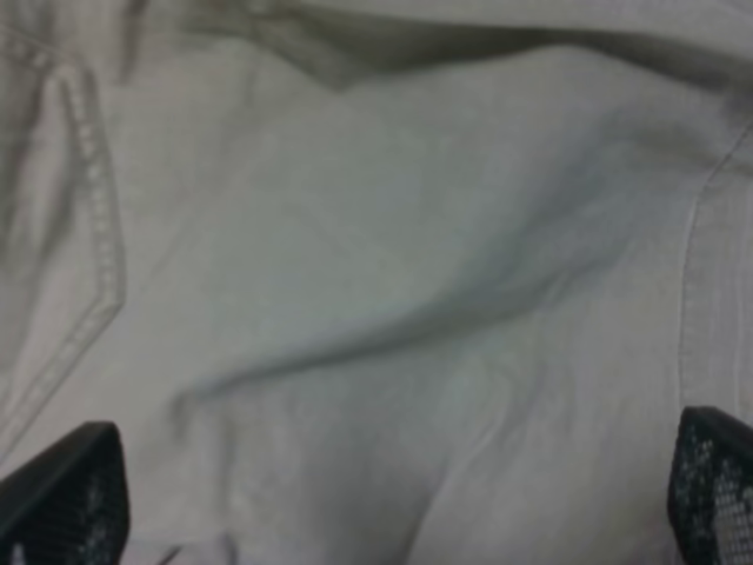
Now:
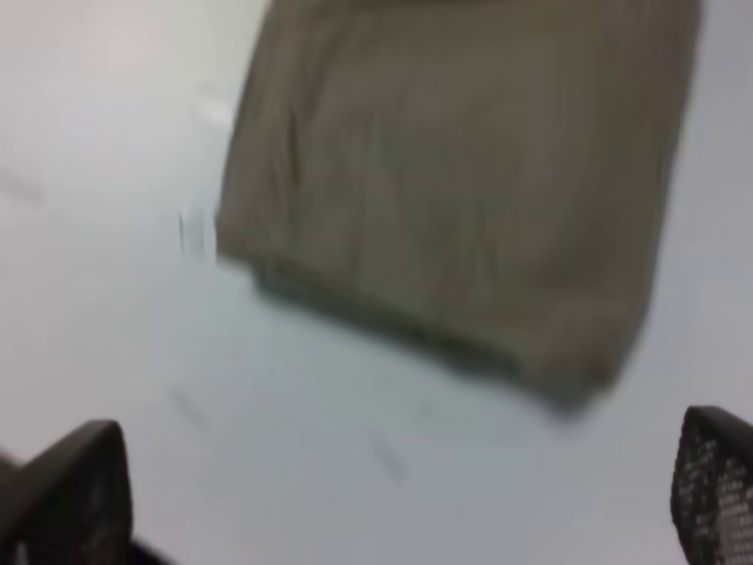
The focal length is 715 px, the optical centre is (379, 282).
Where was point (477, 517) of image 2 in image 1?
out of view
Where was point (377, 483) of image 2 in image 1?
out of view
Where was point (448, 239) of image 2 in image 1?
out of view
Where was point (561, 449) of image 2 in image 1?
out of view
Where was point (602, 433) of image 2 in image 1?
out of view
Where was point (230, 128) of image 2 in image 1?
out of view
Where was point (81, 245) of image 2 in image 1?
out of view
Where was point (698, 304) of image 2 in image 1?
out of view
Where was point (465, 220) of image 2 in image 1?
out of view
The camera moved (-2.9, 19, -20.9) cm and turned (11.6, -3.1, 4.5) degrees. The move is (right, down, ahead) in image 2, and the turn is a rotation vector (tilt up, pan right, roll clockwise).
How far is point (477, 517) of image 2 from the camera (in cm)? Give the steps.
In image 1: out of view, so can't triangulate
Estimated depth ≈ 41.9 cm
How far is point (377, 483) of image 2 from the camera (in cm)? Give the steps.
In image 1: out of view, so can't triangulate
Estimated depth ≈ 42.2 cm
